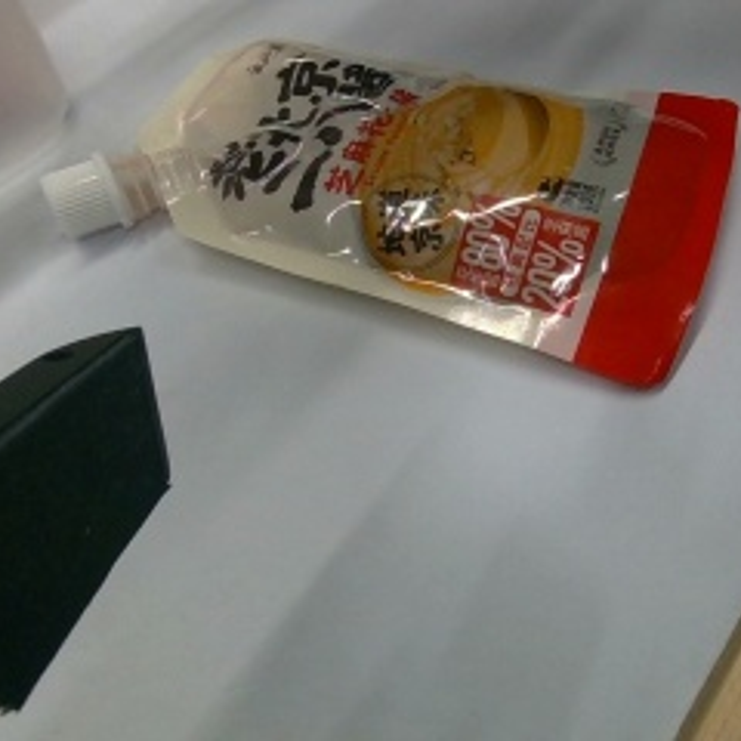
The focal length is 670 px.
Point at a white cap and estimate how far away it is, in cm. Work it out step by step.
Position in the image: (87, 199)
Opposite edges: (56, 217), (120, 185)
Size in pixels = √((120 - 56)² + (217 - 185)²) = 72 px
True size ≈ 1.8 cm
Distance from the camera = focal length · true size / size in pixels = 670 · 1.8 / 72 = 16.8 cm
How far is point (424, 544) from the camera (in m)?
0.136
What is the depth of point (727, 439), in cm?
14.5
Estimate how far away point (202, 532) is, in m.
0.140
